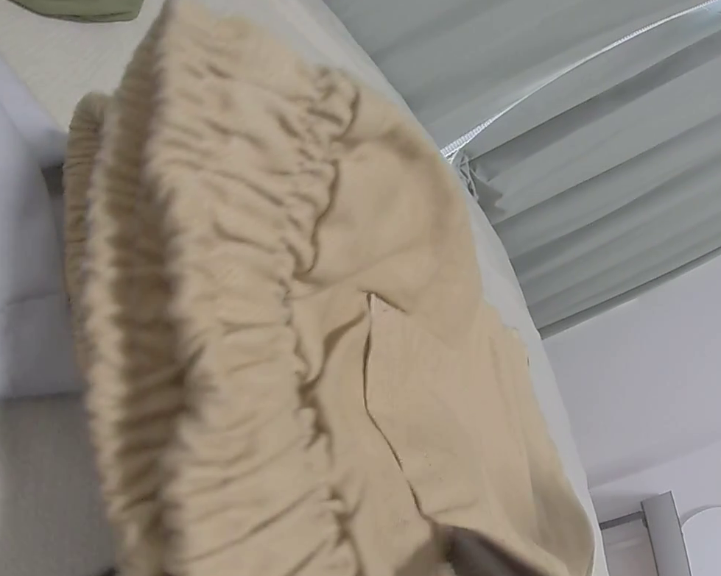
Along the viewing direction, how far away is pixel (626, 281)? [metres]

About 1.820 m.

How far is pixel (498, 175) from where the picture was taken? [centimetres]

About 137.5 cm.

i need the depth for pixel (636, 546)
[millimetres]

About 1671 mm.

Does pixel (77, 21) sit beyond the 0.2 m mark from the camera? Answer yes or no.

No.

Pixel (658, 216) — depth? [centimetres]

About 152.3 cm.

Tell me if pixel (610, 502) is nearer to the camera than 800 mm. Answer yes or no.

No.

